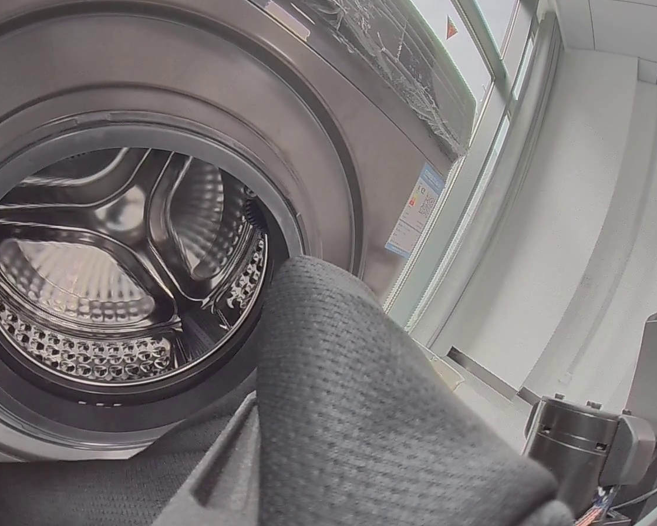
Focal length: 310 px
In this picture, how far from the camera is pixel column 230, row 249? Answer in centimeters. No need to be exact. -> about 57 cm
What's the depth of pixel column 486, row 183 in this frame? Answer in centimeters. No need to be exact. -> about 203 cm
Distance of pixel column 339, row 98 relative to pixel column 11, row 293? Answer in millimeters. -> about 547 mm
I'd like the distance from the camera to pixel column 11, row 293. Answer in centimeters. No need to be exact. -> about 32 cm
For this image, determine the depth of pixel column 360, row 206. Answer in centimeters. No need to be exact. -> about 31 cm
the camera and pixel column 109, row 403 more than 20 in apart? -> no
